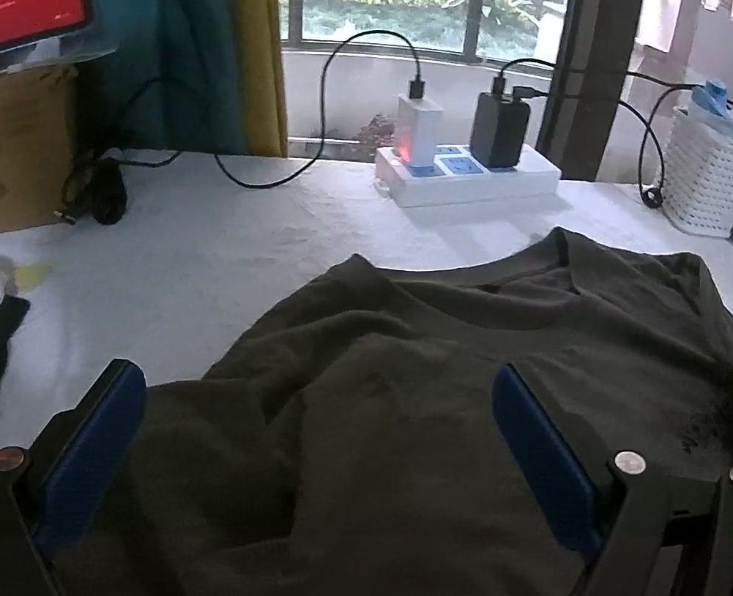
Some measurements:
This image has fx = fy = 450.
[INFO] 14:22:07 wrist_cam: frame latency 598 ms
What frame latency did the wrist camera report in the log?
The wrist camera reported a frame latency of 598 ms.

The spot at column 241, row 499 or the white-covered worktop @ column 214, row 233: which one is nearer the camera?
the spot at column 241, row 499

Quick sanity check: the dark olive T-shirt @ column 419, row 344 more than 20 cm out from the camera? Yes or no?
yes

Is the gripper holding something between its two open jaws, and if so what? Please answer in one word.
Nothing

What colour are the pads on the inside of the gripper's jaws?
Dark blue

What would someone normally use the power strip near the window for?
It is used to plug several electrical devices into one power source.

depth from camera for the white power strip @ column 471, row 179
(in cm)
about 39.7 cm

